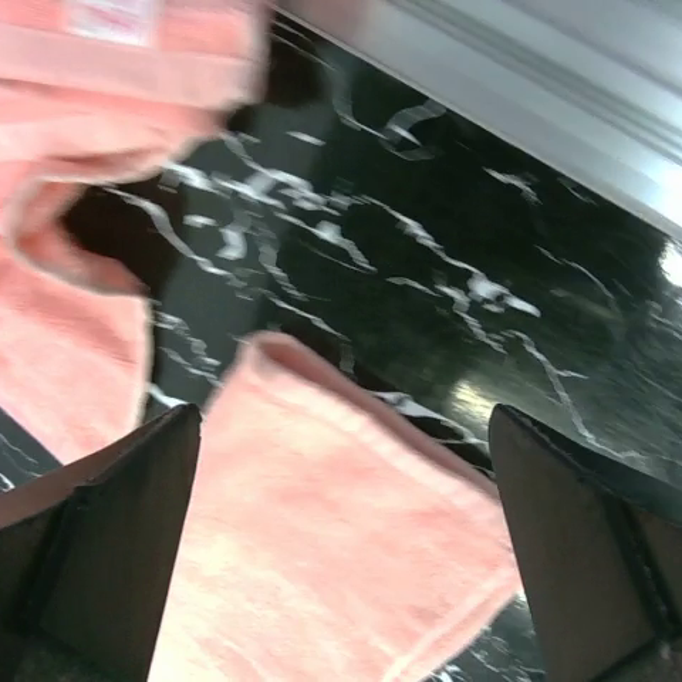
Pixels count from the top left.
What left-right shift would put the TCP in line with the small white label? Left: 8 centimeters
How far in the gripper's pointing direction does the small white label lie beyond the fingertips? About 13 centimeters
my fingertips and the towel located at (345, 547): how far apart? About 16 centimeters
